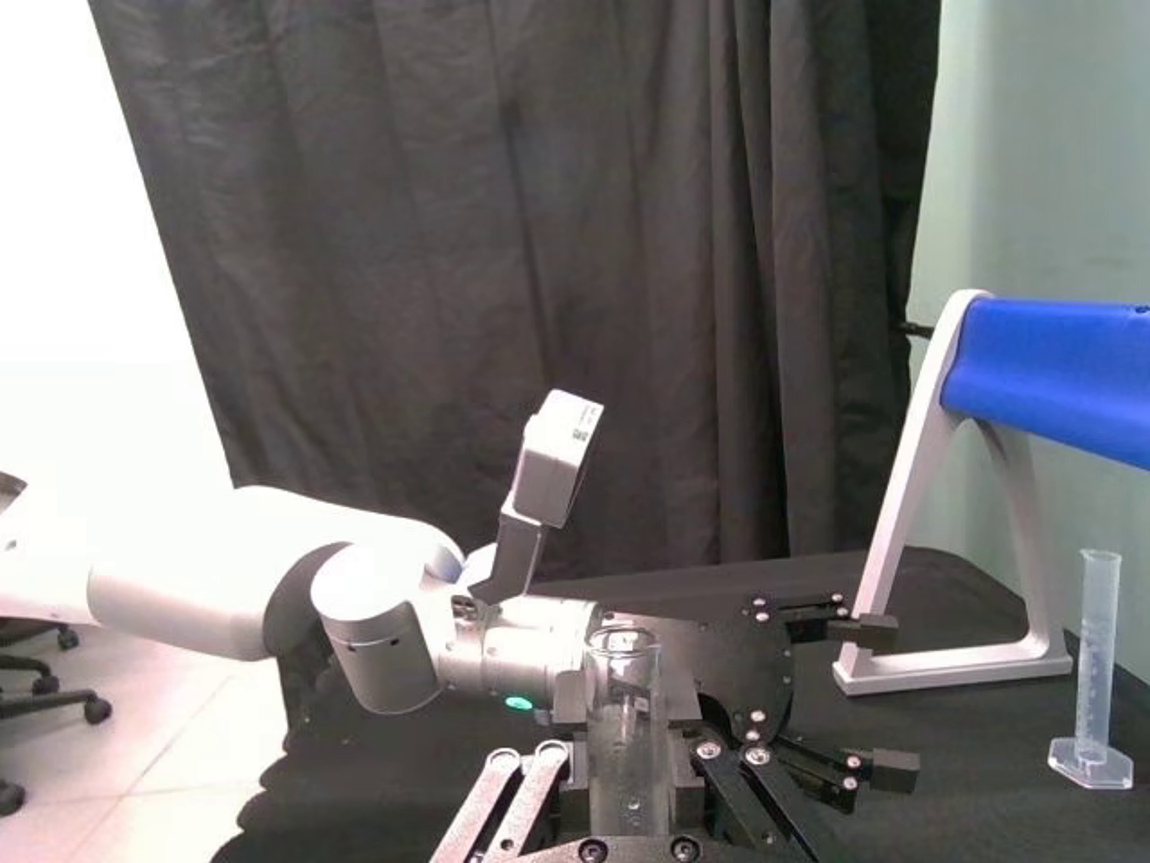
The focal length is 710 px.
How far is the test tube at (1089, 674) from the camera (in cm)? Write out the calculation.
Physical size ≈ 13.7 cm
Opposite edges: (1089, 551), (1089, 788)
Size in the image = 788 - 551 = 237 px
Distance from the camera = focal length · physical size / size in the image = 710 · 13.7 / 237 = 41.0 cm
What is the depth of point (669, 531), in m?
1.18
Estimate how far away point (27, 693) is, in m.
1.89
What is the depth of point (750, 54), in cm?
87.8
